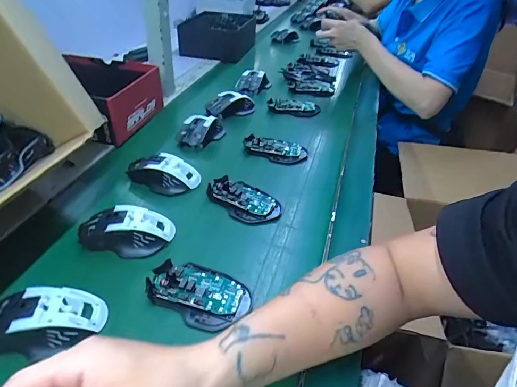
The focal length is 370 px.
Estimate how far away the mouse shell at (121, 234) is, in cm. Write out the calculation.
Opposite edges: (83, 222), (170, 243)
Real span: about 11.4 cm
Span in the image = sqrt((170 - 83)^2 + (243 - 222)^2) = 89 px
Distance from the camera = focal length * real span / span in the image = 370 * 11.4 / 89 = 47.4 cm
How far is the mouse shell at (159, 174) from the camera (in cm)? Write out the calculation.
Opposite edges: (136, 160), (194, 189)
Real span: about 10.1 cm
Span in the image = sqrt((194 - 136)^2 + (189 - 160)^2) = 65 px
Distance from the camera = focal length * real span / span in the image = 370 * 10.1 / 65 = 57.5 cm
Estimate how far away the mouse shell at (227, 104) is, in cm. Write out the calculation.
Opposite edges: (205, 109), (254, 102)
Real span: about 10.8 cm
Span in the image = sqrt((254 - 205)^2 + (109 - 102)^2) = 49 px
Distance from the camera = focal length * real span / span in the image = 370 * 10.8 / 49 = 81.6 cm
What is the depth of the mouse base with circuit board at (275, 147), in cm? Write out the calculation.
Opposite edges: (243, 143), (308, 157)
Real span: about 12.3 cm
Span in the image = sqrt((308 - 243)^2 + (157 - 143)^2) = 66 px
Distance from the camera = focal length * real span / span in the image = 370 * 12.3 / 66 = 69.0 cm
